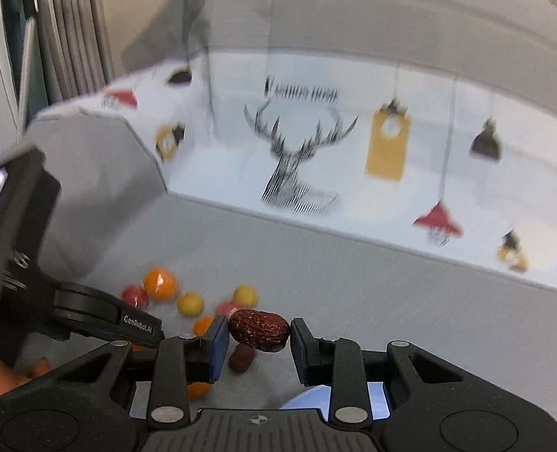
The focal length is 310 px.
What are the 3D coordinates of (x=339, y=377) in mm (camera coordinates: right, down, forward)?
(16, 38, 71)

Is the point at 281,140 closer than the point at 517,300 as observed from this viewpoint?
No

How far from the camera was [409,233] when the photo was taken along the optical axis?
430 mm

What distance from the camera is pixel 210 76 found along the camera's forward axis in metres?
0.523

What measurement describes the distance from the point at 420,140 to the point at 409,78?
0.105 metres

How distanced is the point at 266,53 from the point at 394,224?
1.166 ft

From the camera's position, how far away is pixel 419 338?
0.990 feet

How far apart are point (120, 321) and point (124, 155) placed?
0.306 metres

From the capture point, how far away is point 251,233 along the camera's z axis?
1.407 feet

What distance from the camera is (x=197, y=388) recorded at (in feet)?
0.785

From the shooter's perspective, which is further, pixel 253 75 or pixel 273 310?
pixel 253 75

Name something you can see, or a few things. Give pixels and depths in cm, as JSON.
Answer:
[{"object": "wrinkled red date", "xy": [258, 330], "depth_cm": 13.2}]

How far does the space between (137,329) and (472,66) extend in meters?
0.568

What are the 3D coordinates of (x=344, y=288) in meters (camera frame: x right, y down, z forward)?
(0.078, 0.073, 0.359)

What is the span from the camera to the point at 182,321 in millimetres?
316

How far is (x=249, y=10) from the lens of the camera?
0.458 metres

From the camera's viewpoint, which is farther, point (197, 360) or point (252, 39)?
point (252, 39)

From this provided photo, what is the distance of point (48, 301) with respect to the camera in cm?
12.4
